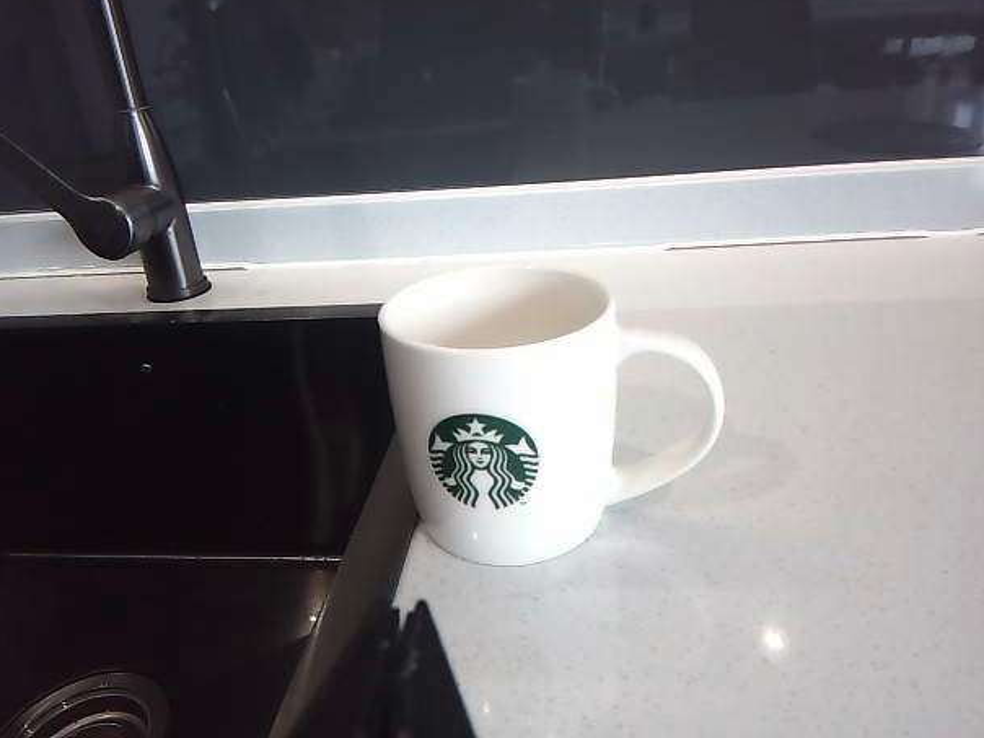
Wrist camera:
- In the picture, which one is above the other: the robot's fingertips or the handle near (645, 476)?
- In the picture, the handle near (645, 476) is above the robot's fingertips.
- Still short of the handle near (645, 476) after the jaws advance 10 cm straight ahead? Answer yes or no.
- yes
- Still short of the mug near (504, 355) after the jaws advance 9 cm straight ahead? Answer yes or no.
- yes
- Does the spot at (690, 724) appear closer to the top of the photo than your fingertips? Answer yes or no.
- No.
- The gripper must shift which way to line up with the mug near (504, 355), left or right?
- Right, as far as I can tell.
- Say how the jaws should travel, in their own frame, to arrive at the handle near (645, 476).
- The TCP reaches the handle near (645, 476) after a tool-frame translation of 7.4 cm to the right, 11.9 cm down and 16.5 cm forward.
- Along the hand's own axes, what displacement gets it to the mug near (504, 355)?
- The fingertips will meet the mug near (504, 355) after a gripper-frame move of 1.5 cm to the right, 4.1 cm down and 13.1 cm forward.
